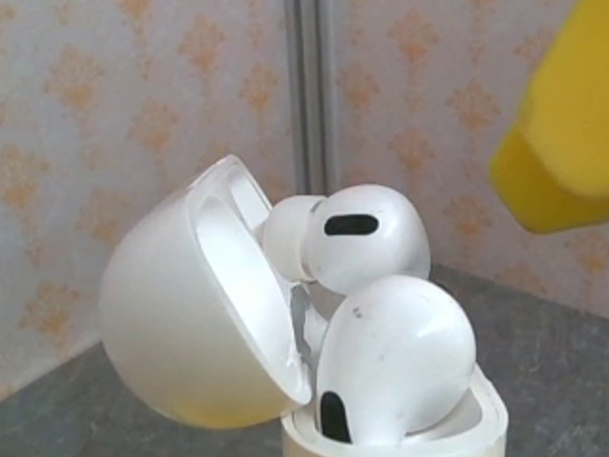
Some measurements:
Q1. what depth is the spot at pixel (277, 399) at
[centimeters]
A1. 6.1 cm.

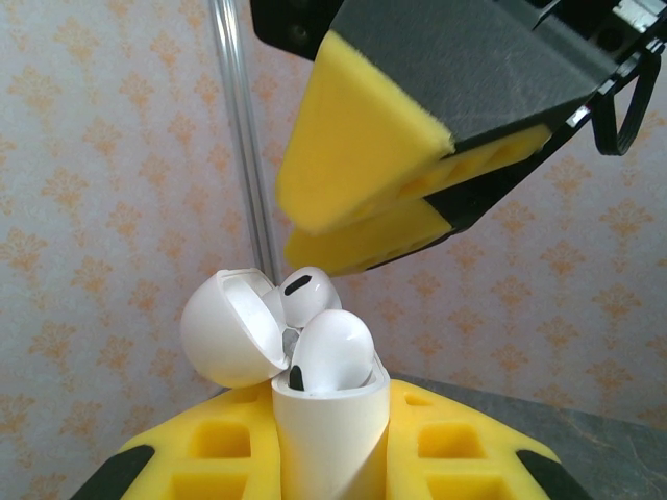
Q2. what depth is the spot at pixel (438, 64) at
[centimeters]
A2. 8.0 cm.

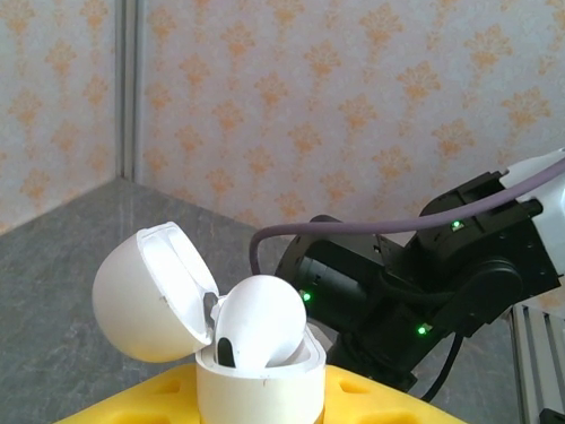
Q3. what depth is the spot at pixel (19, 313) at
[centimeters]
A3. 49.1 cm.

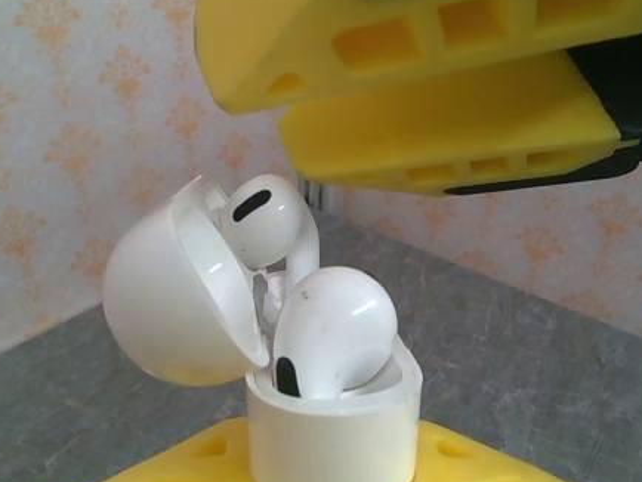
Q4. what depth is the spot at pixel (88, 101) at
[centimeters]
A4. 56.8 cm.

